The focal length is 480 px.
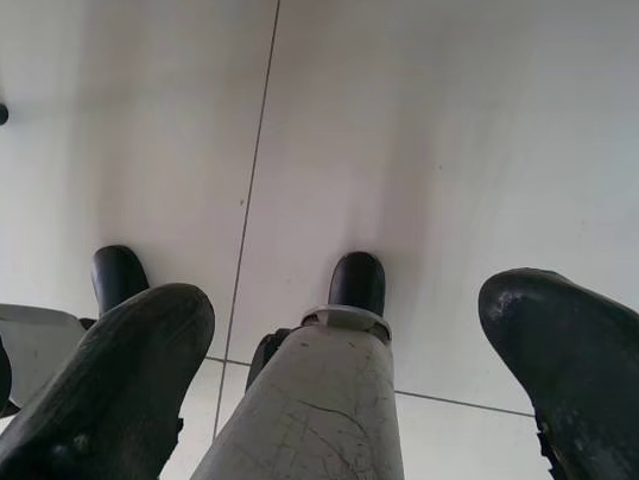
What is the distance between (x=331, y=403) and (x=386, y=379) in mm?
56

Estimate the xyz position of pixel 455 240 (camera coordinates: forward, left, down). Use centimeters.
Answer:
(61.8, -17.1, 0.1)

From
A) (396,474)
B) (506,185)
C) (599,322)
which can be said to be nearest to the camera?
(599,322)

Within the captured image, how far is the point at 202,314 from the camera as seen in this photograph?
98 millimetres

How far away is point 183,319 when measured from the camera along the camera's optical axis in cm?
9.0

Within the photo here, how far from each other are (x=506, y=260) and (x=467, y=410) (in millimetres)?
201

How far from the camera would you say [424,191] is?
2.043 feet

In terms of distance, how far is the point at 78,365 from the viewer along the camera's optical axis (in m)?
0.07

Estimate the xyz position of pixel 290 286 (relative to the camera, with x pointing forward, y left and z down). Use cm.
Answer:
(64.6, 4.0, 6.2)

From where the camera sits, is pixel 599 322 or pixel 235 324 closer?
pixel 599 322

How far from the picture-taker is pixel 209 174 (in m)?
0.65

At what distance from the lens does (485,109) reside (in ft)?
2.04

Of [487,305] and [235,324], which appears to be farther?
[235,324]

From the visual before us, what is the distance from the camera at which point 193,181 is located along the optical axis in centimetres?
64.9

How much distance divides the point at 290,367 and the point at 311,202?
0.45 meters

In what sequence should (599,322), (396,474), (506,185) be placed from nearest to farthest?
(599,322) < (396,474) < (506,185)

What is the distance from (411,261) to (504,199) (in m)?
0.14

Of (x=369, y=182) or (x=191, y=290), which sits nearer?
(x=191, y=290)

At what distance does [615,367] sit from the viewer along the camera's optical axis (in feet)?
0.23

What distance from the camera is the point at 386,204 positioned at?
62.6 centimetres

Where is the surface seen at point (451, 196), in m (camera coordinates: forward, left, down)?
(0.620, -0.167, -0.055)

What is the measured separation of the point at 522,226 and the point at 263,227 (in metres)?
0.33

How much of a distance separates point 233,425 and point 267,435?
16mm
